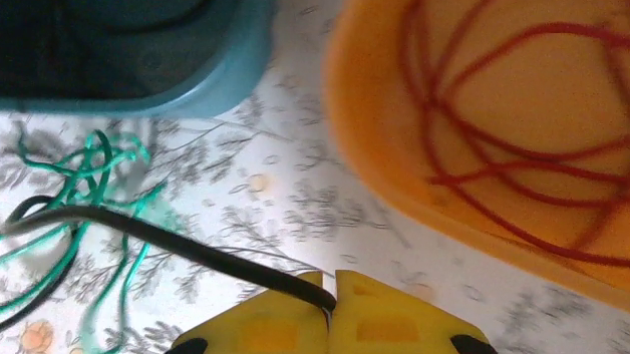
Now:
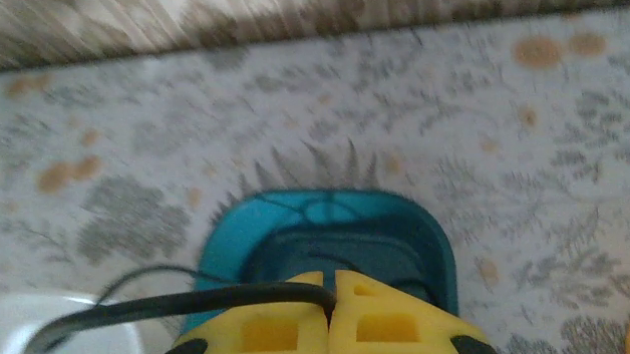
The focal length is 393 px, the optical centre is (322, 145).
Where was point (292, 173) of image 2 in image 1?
out of view
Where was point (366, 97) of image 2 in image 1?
out of view
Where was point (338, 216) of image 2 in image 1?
out of view
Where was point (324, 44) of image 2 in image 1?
out of view
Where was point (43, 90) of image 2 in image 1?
out of view
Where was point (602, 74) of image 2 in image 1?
out of view
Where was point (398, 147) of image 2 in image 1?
out of view
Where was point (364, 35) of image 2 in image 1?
out of view
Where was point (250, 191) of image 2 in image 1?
out of view
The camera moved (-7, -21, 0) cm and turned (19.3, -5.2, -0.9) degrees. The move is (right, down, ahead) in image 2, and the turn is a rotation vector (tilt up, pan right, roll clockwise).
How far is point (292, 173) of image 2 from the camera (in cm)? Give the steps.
In image 1: out of view, so can't triangulate
Estimated depth ≈ 34.8 cm
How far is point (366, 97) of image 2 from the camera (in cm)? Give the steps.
In image 1: out of view, so can't triangulate
Estimated depth ≈ 36.6 cm
